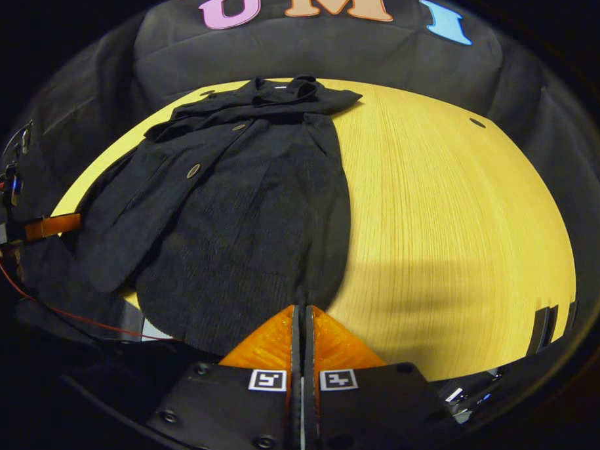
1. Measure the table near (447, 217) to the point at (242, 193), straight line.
19.1 centimetres.
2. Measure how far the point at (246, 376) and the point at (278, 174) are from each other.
18.6 centimetres.
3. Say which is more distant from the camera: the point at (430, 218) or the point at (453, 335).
The point at (430, 218).
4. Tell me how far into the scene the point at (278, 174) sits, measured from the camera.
20.2 centimetres.
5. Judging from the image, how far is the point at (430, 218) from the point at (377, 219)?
5.4 centimetres.
